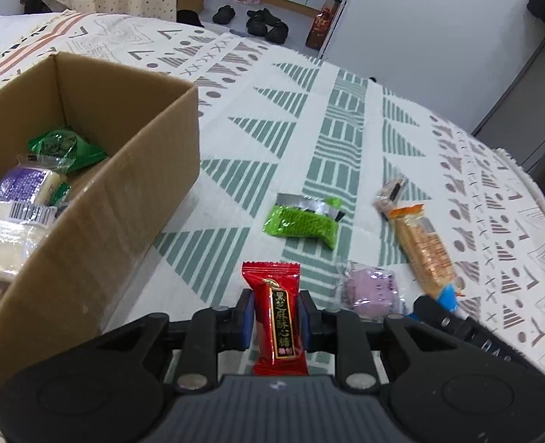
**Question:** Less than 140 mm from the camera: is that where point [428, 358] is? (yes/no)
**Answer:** yes

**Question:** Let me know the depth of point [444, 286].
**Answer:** 215 mm

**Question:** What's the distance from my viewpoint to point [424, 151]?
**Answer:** 358 mm

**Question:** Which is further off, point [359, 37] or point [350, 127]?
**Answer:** point [359, 37]

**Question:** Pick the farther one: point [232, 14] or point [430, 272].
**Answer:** point [232, 14]

